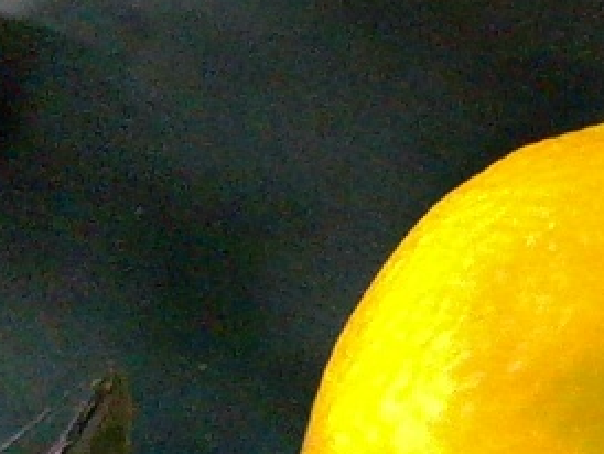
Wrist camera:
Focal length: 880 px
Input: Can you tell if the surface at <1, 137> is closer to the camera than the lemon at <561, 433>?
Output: no
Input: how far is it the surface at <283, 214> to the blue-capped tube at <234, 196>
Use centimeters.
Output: not visible
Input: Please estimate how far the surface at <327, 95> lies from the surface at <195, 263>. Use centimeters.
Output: 3.3 cm
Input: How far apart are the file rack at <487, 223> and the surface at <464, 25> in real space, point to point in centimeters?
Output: not in frame
